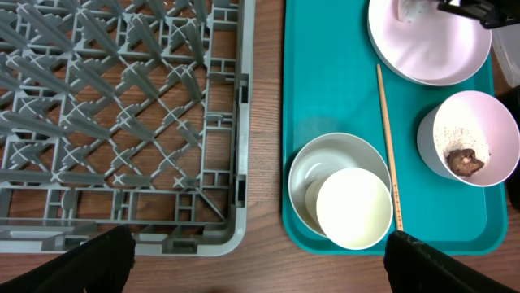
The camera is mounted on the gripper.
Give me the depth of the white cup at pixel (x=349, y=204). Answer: 25.2cm
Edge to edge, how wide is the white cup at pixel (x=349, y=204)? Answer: 7.5cm
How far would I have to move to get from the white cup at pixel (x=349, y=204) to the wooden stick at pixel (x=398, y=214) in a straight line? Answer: 13.5cm
